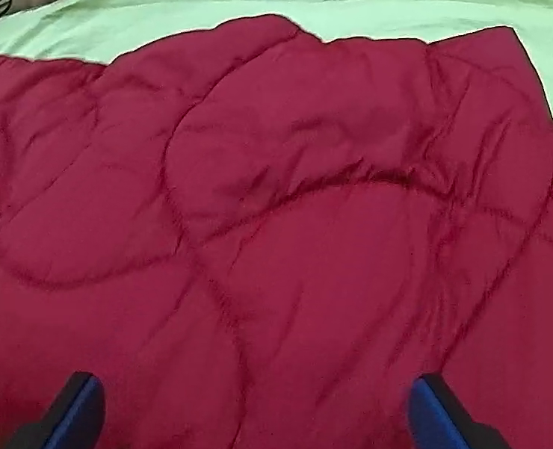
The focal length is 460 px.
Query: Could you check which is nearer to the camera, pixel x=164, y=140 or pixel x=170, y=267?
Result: pixel x=170, y=267
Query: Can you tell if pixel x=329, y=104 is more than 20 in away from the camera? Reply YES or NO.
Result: NO
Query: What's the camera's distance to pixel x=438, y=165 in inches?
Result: 7.4 in
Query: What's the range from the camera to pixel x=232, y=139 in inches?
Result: 8.2 in
